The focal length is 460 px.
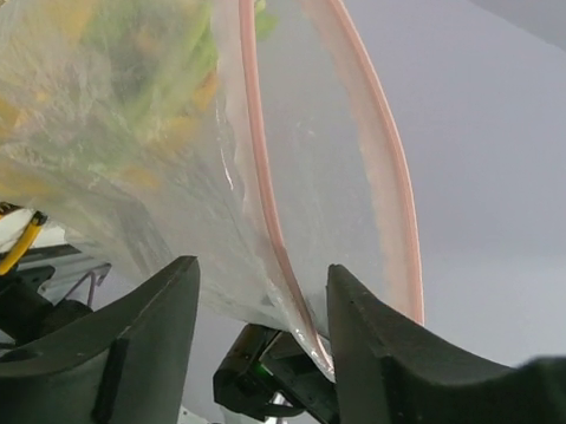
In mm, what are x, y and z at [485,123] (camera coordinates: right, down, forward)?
(362, -159, 829)

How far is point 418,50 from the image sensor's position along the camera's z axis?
2.784ft

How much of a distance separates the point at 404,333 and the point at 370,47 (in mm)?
854

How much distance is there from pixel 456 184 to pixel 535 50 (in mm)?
275

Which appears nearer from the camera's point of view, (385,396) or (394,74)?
(385,396)

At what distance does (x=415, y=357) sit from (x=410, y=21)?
891 mm

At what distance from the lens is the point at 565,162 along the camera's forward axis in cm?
80.5

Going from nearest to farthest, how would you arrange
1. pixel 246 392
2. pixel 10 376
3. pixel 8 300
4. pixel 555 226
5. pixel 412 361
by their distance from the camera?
pixel 10 376, pixel 412 361, pixel 246 392, pixel 8 300, pixel 555 226

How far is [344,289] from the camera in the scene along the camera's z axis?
11.0cm

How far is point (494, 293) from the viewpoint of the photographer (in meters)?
0.816

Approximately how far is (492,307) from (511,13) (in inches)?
20.26

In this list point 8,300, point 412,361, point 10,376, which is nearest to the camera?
point 10,376

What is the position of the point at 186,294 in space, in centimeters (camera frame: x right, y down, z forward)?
(-2.6, 2.2, 12.5)

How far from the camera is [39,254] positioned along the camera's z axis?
65.8cm

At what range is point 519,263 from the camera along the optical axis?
813 millimetres

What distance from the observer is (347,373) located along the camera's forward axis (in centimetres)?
8.9

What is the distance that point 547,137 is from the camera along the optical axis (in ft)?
2.655

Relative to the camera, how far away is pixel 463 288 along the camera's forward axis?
82.3 cm

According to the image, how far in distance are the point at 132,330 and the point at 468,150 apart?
83.9 centimetres

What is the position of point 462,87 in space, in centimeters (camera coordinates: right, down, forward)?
(32.5, -22.5, 83.7)

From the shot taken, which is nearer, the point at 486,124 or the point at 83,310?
the point at 83,310

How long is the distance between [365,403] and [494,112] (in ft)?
2.840

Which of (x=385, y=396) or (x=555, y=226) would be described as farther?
(x=555, y=226)
